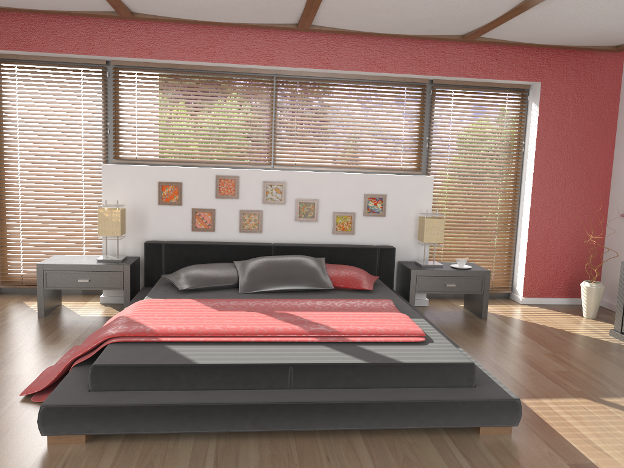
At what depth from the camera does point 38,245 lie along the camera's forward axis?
484 centimetres

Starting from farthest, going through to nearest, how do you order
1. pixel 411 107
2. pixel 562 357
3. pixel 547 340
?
1. pixel 411 107
2. pixel 547 340
3. pixel 562 357

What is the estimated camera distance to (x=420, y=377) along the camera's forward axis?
2.65 metres

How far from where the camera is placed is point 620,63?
506cm

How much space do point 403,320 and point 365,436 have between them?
86cm

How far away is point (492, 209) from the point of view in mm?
5276

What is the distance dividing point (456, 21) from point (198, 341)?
114 inches

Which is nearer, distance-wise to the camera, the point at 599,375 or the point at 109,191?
the point at 599,375

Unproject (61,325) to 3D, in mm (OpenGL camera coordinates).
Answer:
(-1869, -683, -4027)

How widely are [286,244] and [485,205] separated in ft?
6.68

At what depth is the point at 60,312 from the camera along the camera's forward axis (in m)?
4.36

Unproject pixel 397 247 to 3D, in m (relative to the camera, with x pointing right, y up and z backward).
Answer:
(0.78, -0.12, -4.94)

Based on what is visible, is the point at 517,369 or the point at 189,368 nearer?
the point at 189,368

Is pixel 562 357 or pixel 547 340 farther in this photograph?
pixel 547 340

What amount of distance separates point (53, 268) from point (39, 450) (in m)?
2.16

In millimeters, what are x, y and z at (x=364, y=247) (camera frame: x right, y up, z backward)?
(455, -114, -4719)

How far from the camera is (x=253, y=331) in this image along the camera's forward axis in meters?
2.91

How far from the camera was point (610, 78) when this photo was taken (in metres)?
5.07

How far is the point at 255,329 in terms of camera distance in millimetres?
2924

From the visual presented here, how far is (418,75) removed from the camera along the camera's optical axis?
192 inches

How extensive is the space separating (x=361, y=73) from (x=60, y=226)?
3039mm

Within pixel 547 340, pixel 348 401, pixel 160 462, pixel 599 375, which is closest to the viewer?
pixel 160 462

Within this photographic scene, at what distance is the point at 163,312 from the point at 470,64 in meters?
3.51
